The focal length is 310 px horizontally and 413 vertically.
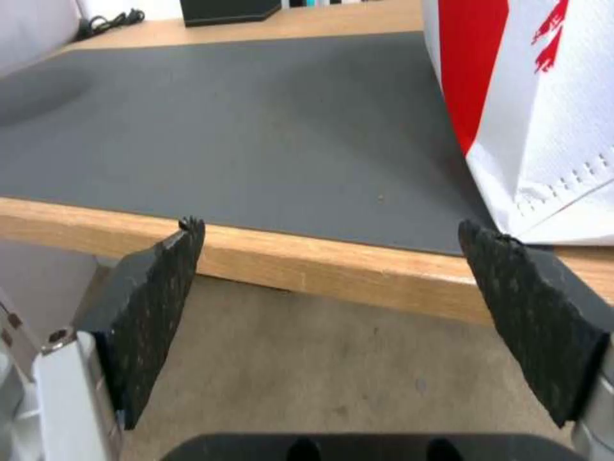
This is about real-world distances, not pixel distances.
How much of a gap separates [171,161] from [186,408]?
0.893m

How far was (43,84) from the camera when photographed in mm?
522

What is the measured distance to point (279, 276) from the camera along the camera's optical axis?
0.202 metres

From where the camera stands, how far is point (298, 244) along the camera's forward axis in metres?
0.200

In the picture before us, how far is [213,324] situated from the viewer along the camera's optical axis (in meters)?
1.196

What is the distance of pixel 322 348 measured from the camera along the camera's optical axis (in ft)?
3.524

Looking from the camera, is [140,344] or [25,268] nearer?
[140,344]

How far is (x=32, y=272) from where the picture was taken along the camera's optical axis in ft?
3.385

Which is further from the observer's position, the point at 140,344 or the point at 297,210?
the point at 297,210

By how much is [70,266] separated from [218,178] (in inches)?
50.56

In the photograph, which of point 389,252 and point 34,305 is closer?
point 389,252

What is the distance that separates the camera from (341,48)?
0.465 metres

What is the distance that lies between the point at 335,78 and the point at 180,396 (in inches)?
37.88

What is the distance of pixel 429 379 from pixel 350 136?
865 mm

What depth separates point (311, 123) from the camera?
0.308 meters

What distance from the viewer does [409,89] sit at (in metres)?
0.333

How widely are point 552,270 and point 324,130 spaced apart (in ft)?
0.746

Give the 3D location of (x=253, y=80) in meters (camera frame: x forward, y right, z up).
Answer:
(0.417, -0.073, 0.150)

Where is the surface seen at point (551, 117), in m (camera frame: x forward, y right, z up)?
(0.157, 0.124, 0.043)

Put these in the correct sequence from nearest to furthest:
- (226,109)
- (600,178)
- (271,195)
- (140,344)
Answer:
(140,344) < (600,178) < (271,195) < (226,109)

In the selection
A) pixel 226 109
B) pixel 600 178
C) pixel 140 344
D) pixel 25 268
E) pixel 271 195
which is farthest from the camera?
pixel 25 268

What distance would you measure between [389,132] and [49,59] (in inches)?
30.12

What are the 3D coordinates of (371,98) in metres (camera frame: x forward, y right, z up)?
(0.330, 0.067, 0.105)
